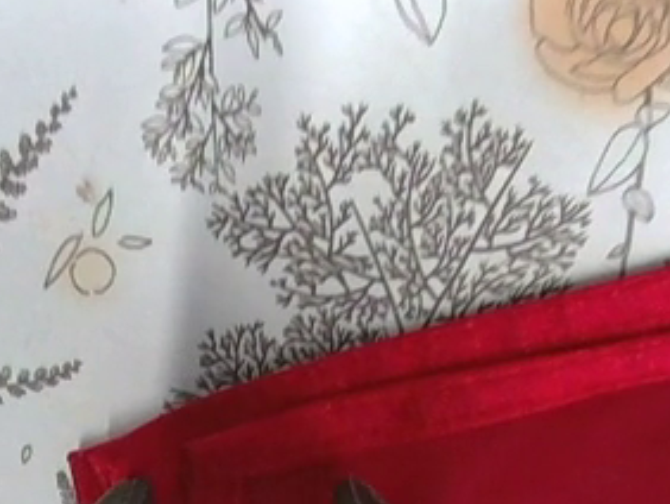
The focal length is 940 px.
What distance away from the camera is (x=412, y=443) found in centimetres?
15.1

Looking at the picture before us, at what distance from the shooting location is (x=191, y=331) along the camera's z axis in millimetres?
151

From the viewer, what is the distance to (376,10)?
0.483 feet

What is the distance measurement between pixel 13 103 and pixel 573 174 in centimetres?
8.8

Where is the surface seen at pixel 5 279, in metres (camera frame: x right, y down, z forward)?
(-0.054, 0.004, 0.149)

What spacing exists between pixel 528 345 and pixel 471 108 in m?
0.038

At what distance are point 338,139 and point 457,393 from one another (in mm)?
44

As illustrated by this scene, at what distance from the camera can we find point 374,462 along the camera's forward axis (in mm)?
151

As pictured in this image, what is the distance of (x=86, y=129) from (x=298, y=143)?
0.033 metres

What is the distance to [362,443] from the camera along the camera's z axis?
15.0 cm

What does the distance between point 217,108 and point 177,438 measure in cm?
5.3

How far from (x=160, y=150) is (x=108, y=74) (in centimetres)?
1.4

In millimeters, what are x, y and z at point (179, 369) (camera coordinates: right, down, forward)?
(-26, 19, 151)

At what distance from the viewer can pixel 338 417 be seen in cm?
14.9

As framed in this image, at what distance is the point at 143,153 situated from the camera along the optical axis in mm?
148

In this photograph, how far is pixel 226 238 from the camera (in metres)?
0.150

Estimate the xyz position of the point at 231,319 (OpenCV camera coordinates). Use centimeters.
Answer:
(-1.7, 1.1, 15.1)

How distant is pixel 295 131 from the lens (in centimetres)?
14.9
